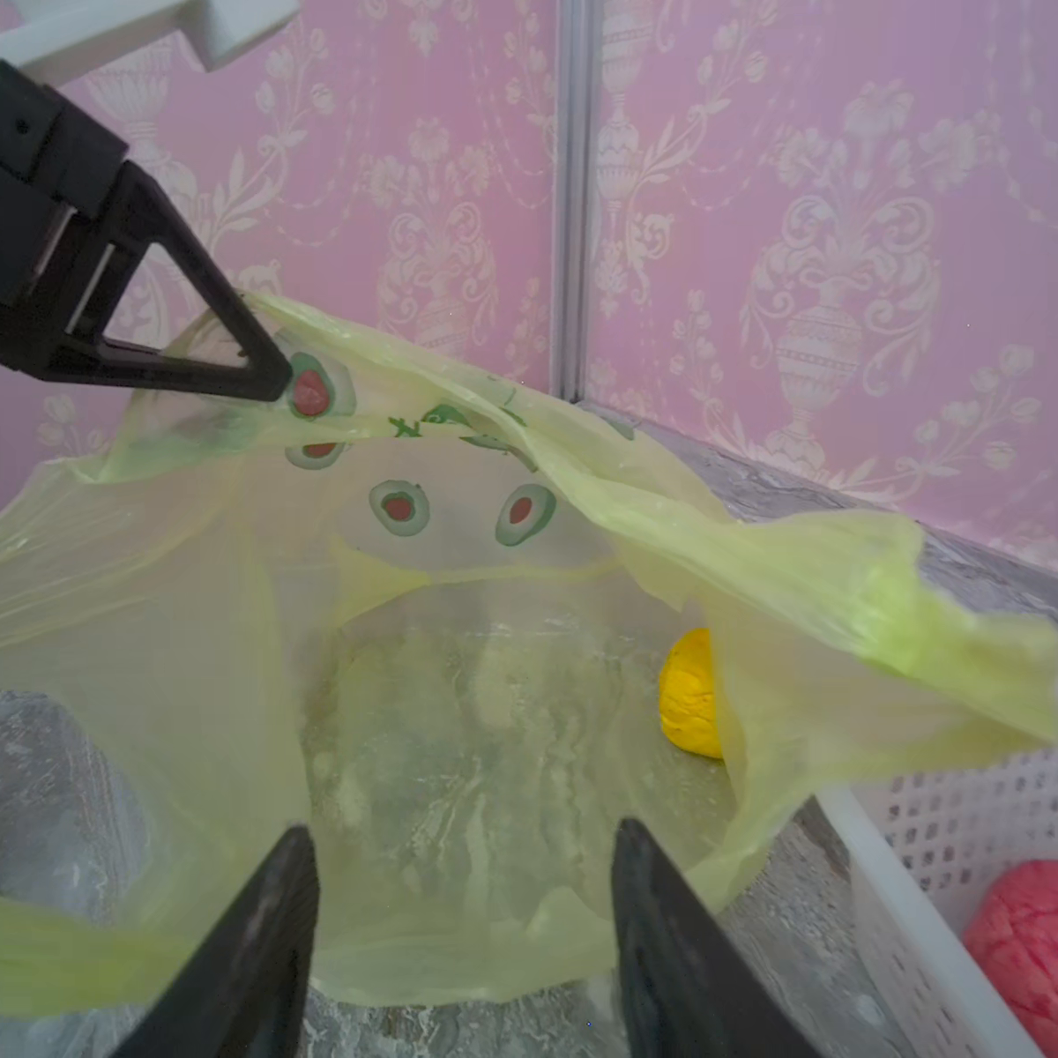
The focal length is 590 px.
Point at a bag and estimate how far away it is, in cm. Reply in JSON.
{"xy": [352, 600], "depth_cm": 46.4}
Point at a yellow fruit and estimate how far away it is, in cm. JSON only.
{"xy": [687, 674], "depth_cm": 33.9}
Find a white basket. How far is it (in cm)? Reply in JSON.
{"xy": [1016, 813], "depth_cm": 27.9}
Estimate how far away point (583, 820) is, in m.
0.33
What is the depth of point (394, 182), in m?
0.62
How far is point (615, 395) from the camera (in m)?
0.82
